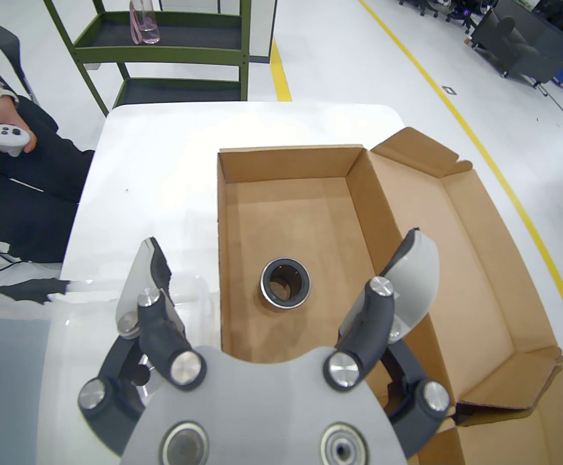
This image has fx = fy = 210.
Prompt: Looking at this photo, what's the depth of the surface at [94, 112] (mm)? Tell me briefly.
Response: About 1187 mm.

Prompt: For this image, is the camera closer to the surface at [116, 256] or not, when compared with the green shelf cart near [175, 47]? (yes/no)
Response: yes

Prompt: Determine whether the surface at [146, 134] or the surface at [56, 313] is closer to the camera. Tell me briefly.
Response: The surface at [56, 313] is the nearer one.

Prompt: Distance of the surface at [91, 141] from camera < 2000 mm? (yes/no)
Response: yes

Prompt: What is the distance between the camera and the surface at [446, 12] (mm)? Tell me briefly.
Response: The surface at [446, 12] sits about 2595 mm away.

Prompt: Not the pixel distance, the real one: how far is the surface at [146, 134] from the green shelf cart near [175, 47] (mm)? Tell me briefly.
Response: That's roughly 612 mm.

